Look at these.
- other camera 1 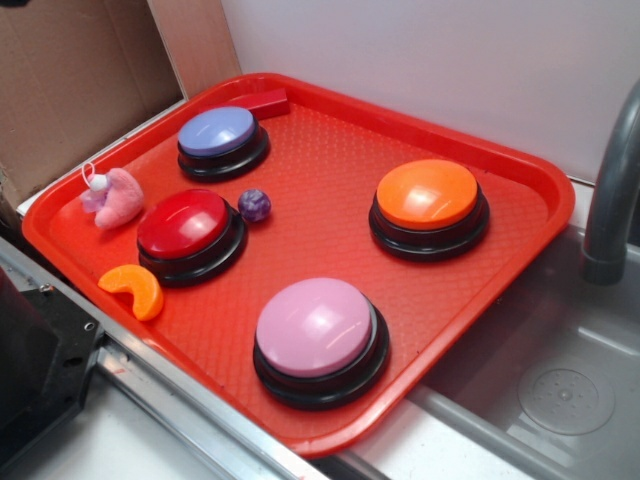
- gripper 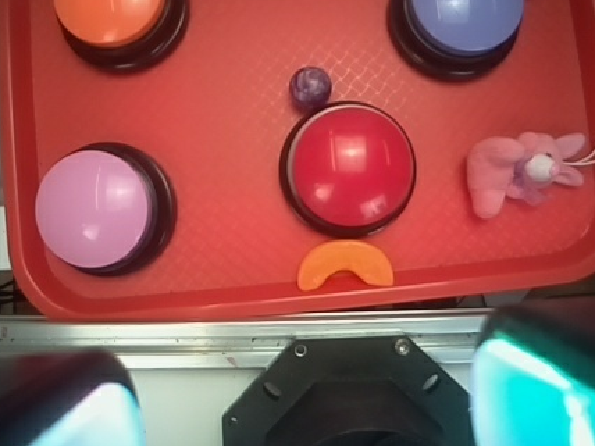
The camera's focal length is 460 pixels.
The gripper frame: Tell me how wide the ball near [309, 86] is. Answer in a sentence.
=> To grasp the ball near [309, 86], the gripper must open about 2.6 cm.
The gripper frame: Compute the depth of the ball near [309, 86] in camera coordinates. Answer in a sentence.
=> From where the picture was taken, the ball near [309, 86] is about 27.7 cm away.
